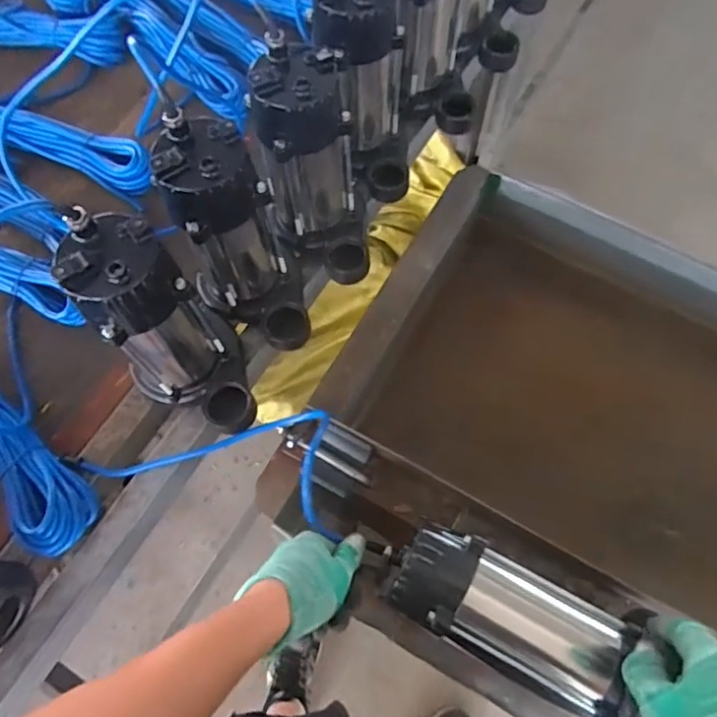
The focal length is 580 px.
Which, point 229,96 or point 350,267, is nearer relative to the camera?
point 350,267

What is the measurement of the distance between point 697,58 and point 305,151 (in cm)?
163.1

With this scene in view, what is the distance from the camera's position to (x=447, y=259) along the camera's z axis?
861 millimetres

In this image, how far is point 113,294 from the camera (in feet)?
1.51

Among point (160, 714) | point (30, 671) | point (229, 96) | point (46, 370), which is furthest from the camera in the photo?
point (229, 96)

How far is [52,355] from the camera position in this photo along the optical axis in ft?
2.24

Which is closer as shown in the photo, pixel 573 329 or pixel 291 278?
pixel 291 278

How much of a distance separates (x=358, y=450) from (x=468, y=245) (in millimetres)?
398

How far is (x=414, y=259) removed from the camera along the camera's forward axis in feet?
2.39

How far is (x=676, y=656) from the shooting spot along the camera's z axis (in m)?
0.41

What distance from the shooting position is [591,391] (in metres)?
0.83

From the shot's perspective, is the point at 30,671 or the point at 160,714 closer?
the point at 160,714

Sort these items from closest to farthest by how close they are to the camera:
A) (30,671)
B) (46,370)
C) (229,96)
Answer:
(30,671)
(46,370)
(229,96)

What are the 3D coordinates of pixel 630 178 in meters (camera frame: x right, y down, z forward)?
(0.873, -0.576, 1.848)

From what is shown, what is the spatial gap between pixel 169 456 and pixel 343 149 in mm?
393

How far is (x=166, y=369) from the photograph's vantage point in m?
0.63

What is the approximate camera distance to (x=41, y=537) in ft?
1.85

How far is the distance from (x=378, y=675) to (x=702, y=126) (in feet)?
5.75

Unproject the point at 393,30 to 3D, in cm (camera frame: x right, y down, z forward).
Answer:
(3.8, -35.3, 62.0)

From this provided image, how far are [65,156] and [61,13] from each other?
0.25m

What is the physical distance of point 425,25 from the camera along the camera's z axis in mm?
710

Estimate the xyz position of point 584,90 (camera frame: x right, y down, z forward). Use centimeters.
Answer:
(76.6, -90.9, 195.3)

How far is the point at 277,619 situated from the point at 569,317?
0.61 m
